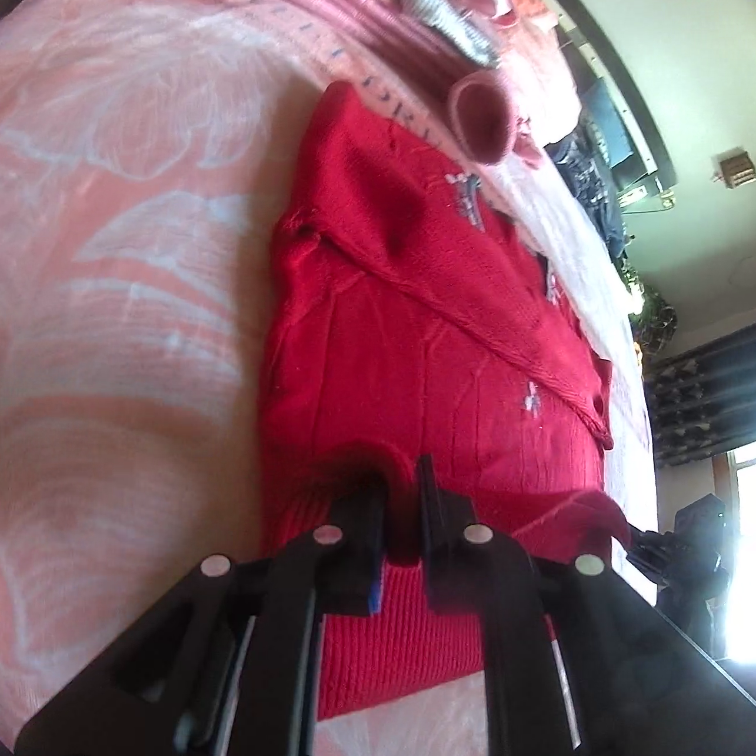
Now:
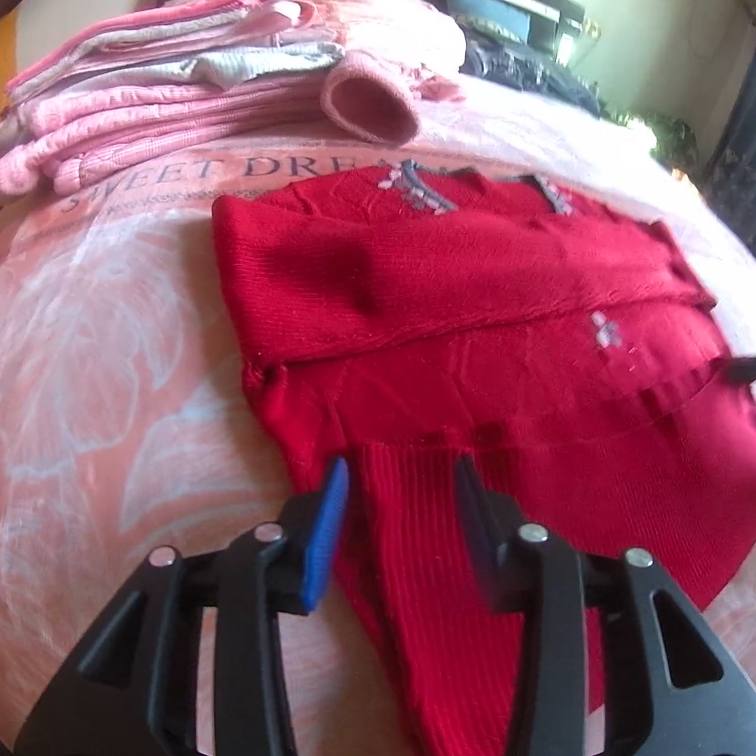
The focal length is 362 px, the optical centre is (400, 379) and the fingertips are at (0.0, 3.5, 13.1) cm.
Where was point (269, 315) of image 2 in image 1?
[332, 191]
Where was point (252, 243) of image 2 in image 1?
[348, 133]
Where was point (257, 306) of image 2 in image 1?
[328, 177]
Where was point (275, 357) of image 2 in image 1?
[320, 223]
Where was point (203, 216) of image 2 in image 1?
[316, 83]
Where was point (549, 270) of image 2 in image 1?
[523, 328]
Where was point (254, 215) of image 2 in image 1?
[360, 116]
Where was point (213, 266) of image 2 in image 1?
[303, 123]
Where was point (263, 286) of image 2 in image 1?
[338, 168]
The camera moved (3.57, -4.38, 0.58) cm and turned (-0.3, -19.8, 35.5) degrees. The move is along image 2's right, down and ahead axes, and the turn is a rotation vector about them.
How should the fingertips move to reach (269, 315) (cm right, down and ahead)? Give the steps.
Same point in image 1: (332, 191)
Lens distortion: too large to triangulate
Depth by eye ≈ 16.9 cm
Right of the camera ≈ -6.5 cm
Down from the camera ≈ -3.2 cm
From the fingertips = (right, down, depth) − fingertips = (-6.5, -3.2, 16.9) − (0.0, 3.5, 13.1) = (-6.5, -6.7, 3.8) cm
Between the fingers? no
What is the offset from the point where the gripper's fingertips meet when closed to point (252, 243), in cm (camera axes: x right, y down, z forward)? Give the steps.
Same point in image 1: (348, 133)
Lens distortion: too large to triangulate
Depth by eye ≈ 19.2 cm
Right of the camera ≈ -8.8 cm
Down from the camera ≈ -8.1 cm
From the fingertips = (right, down, depth) − fingertips = (-8.8, -8.1, 19.2) − (0.0, 3.5, 13.1) = (-8.8, -11.6, 6.1) cm
Between the fingers? no
